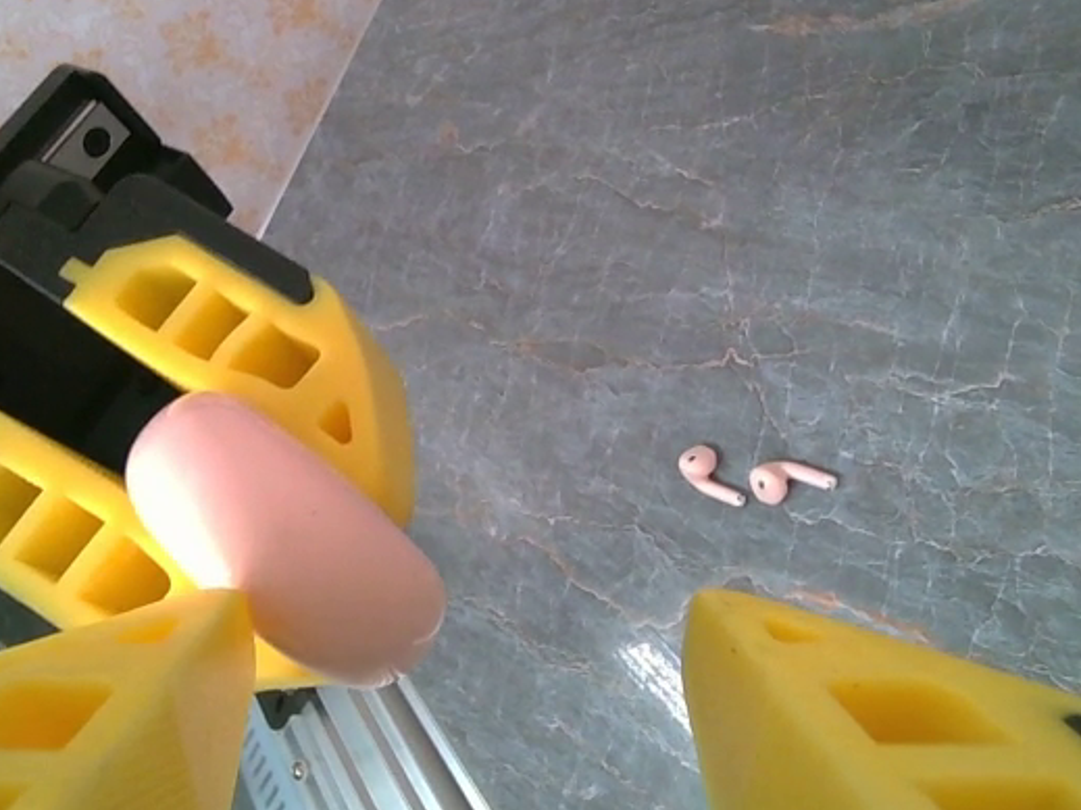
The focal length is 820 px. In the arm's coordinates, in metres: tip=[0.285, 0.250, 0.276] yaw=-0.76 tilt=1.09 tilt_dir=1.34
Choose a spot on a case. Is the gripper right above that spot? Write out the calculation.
Case: pixel (292, 546)
Where the gripper would land: (1018, 659)
Gap right in the picture ≈ -0.016 m
Gap up in the picture ≈ 0.010 m
Picture right, in the arm's axes = (cos(yaw), sin(yaw)) = (cos(-0.76), sin(-0.76)) = (0.725, -0.689)
Picture up, in the arm's axes = (-sin(yaw), cos(yaw)) = (0.689, 0.725)
Move = gap right × picture right + gap up × picture up = -0.016 × (0.725, -0.689) + 0.010 × (0.689, 0.725) = (-0.005, 0.018) m
Target = tip + move = (0.285, 0.250) + (-0.005, 0.018) = (0.280, 0.268) m
Distance to move = √((-0.005)² + 0.018²) = 0.019 m
Lined up (within 0.02 m)? 0.019 < 0.02, so yes
